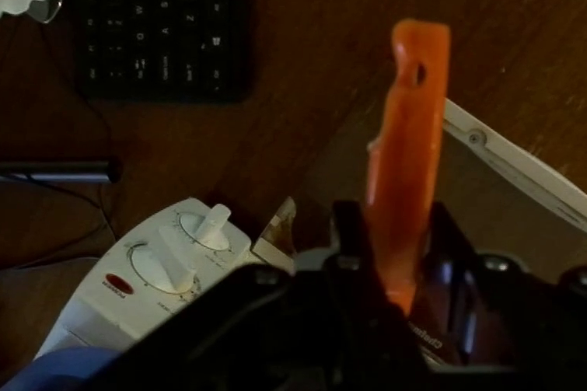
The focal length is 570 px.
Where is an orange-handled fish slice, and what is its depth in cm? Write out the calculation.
Position in the image: (404, 149)
Edges: (369, 161), (436, 171)
Size in the image = √((436 − 369)² + (171 − 161)²) = 68 px
Physical size ≈ 1.8 cm
Distance from the camera = focal length × physical size / size in the image = 570 × 1.8 / 68 = 15.1 cm
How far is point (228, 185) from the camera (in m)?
0.46
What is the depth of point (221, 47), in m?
0.42
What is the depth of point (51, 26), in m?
0.46
